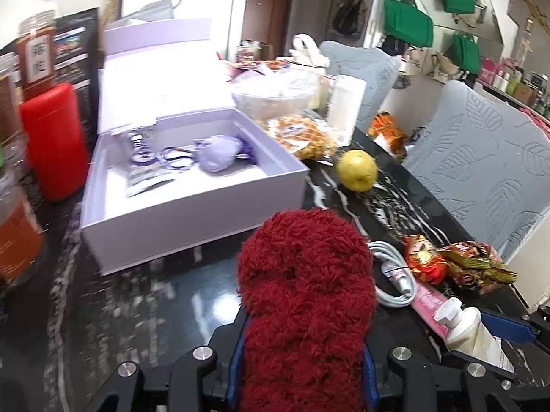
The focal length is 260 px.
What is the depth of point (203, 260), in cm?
22.7
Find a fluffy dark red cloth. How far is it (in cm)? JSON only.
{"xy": [305, 323], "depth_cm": 8.3}
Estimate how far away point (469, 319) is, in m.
0.135
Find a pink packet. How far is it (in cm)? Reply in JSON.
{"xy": [427, 301], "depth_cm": 21.7}
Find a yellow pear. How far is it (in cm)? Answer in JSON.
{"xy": [356, 170], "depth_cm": 31.2}
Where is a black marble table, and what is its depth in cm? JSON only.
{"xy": [140, 314], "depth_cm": 17.5}
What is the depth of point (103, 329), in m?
0.157
